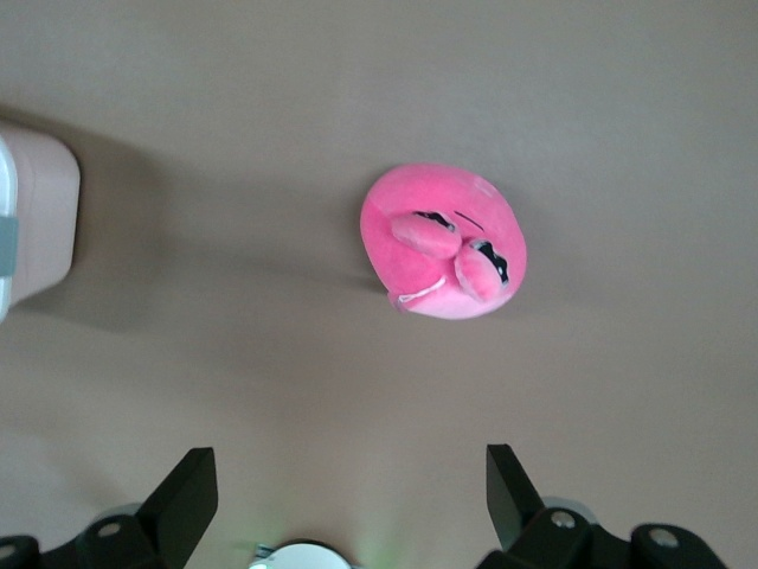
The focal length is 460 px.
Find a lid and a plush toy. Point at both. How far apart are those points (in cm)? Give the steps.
Lid: pixel (8, 180), depth ≈ 43.0 cm
Plush toy: pixel (443, 237), depth ≈ 37.9 cm
Gap in the image plane ≈ 40.9 cm
Depth gap = 43.0 − 37.9 = 5.1 cm
Distance = √(gap in the image plane² + depth gap²) = √(40.9² + 5.1²) = 41.2 cm
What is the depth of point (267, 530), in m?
0.71
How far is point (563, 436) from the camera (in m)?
0.63
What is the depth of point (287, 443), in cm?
66.4
